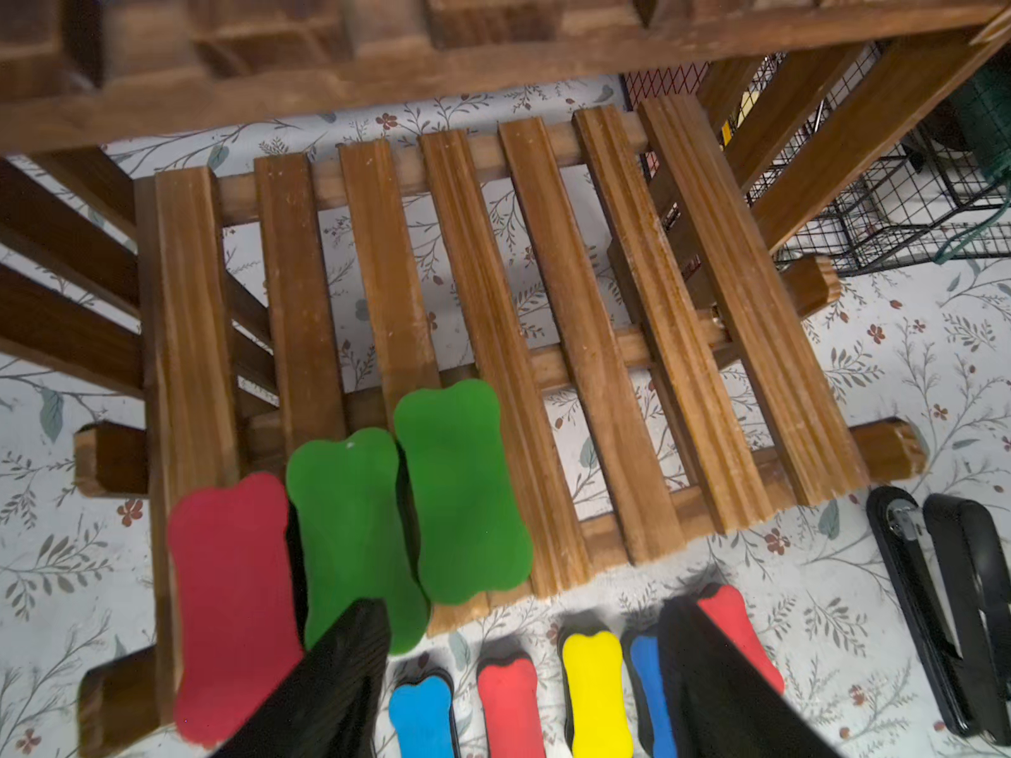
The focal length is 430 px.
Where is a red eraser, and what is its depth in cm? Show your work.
Location: (231, 611)
Opposite edges: (179, 611), (294, 608)
Span in pixels = √((294 − 179)² + (611 − 608)²) = 115 px
Physical span ≈ 3.4 cm
Distance from the camera = focal length × physical span ÷ span in pixels = 430 × 3.4 ÷ 115 = 12.7 cm
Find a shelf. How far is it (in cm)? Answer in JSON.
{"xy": [599, 329], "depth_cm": 18.8}
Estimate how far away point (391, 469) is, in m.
0.148
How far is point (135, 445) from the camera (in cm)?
15.8
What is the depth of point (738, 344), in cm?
19.4
